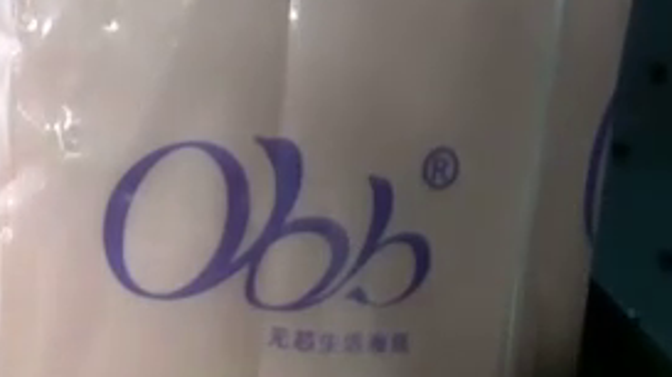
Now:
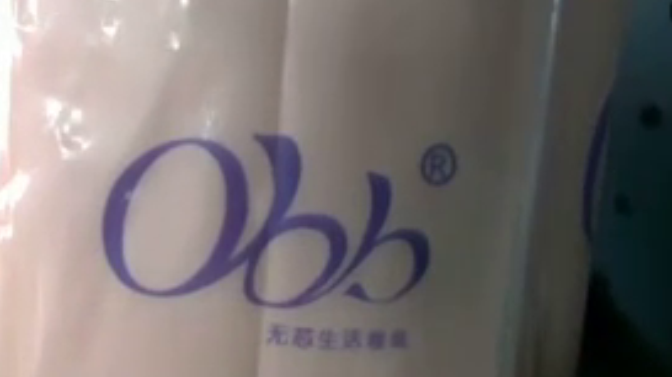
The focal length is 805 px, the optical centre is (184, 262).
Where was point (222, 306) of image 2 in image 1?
moved
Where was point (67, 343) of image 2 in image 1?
moved
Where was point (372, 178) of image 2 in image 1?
moved
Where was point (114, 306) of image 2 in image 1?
moved
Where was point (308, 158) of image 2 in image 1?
moved
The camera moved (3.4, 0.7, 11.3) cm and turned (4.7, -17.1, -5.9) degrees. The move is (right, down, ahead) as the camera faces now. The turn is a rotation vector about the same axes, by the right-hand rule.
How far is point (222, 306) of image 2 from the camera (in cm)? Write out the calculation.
Match in image 1: it moved, so can't triangulate
Depth ≈ 7.3 cm
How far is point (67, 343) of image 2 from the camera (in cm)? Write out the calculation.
Match in image 1: it moved, so can't triangulate
Depth ≈ 7.6 cm
